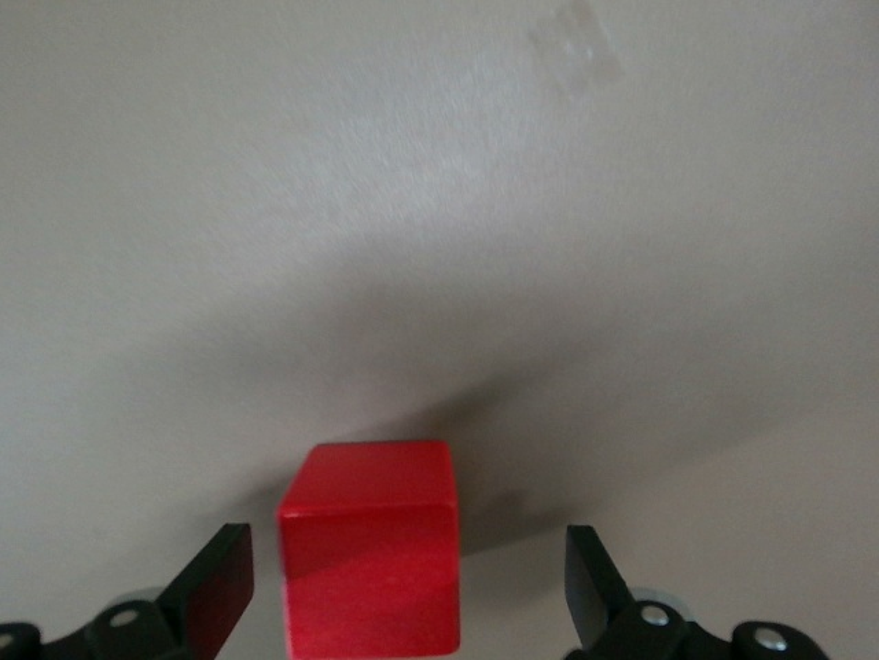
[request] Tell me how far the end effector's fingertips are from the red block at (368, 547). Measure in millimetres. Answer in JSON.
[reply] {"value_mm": 26}
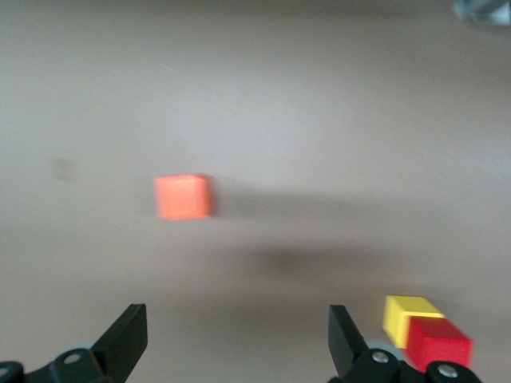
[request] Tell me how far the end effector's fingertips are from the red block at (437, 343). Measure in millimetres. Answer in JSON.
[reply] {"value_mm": 264}
